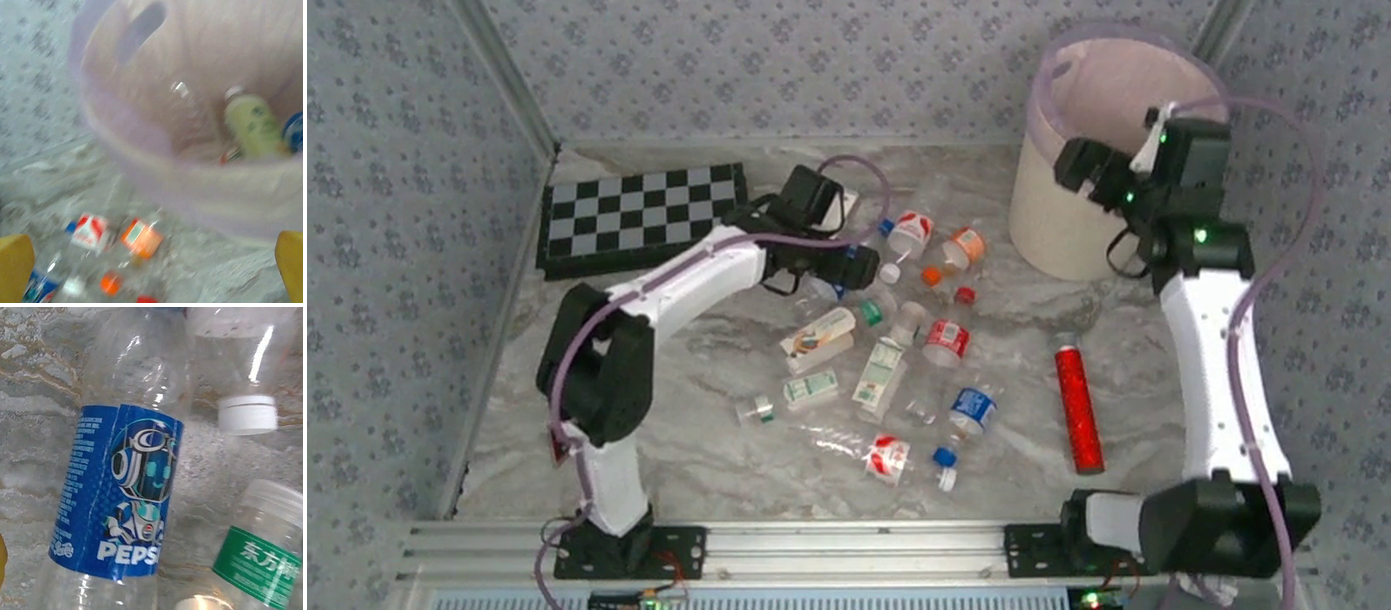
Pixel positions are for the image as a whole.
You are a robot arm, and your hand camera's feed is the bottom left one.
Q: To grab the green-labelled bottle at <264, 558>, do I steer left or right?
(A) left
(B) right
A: B
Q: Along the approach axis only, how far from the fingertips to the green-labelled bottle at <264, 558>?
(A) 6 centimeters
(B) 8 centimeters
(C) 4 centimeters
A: C
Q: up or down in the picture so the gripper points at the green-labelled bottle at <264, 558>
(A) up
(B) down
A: B
